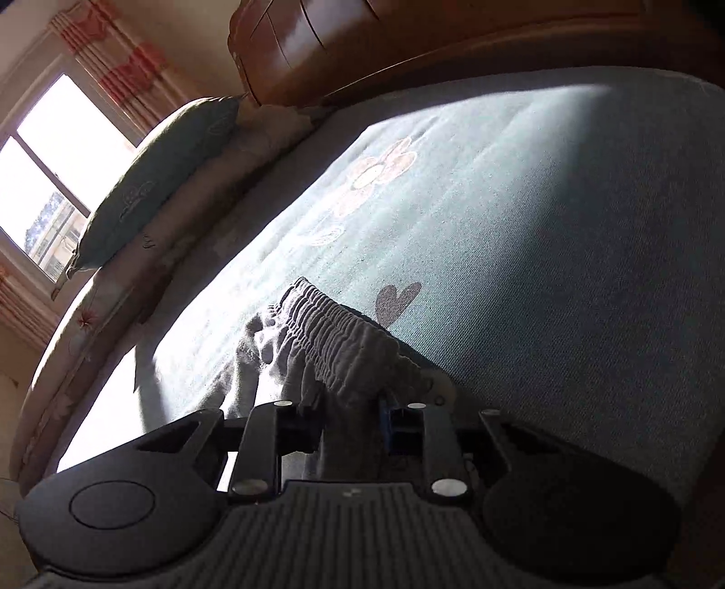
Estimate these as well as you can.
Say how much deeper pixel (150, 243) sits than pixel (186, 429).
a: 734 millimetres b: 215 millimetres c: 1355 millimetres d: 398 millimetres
a
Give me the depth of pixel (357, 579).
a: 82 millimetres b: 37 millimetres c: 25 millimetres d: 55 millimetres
b
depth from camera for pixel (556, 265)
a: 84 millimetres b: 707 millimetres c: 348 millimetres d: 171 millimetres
d
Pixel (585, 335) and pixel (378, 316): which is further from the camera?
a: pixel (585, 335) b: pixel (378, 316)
b
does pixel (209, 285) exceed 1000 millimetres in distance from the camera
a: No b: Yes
a
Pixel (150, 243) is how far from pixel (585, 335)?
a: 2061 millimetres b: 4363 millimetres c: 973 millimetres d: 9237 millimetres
c
